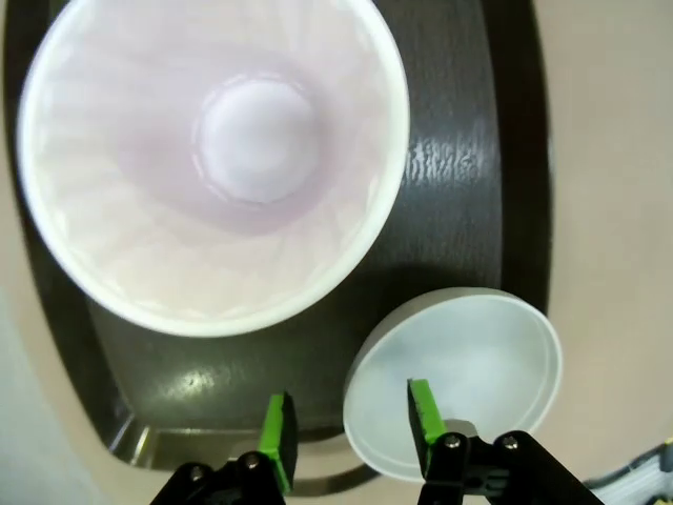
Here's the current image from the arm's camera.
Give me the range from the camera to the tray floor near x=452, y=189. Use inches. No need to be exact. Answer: 8 inches
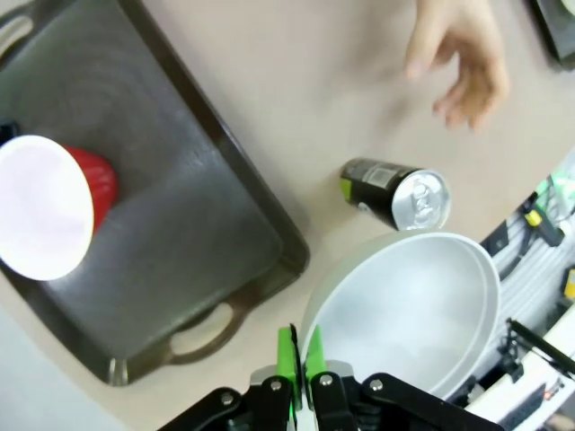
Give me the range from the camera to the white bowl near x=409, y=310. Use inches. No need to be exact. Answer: 6 inches
